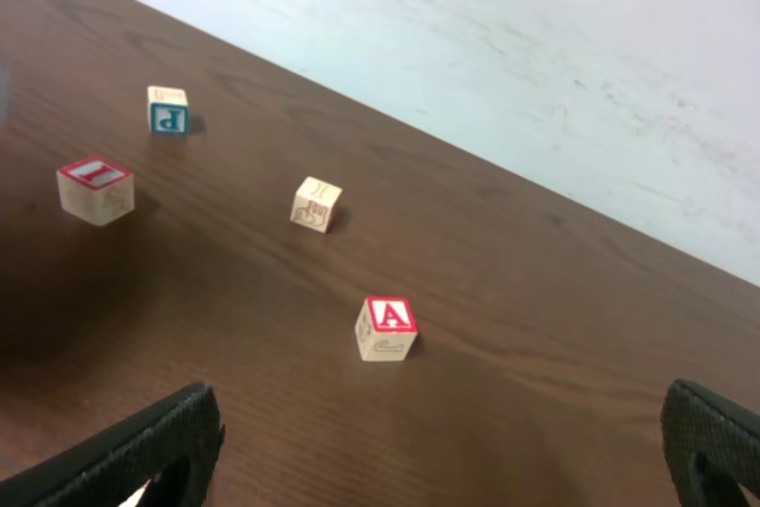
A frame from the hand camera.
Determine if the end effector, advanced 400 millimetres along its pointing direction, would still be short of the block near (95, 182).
No.
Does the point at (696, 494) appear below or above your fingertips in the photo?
Below.
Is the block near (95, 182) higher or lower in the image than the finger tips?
Higher.
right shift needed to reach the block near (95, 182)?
No.
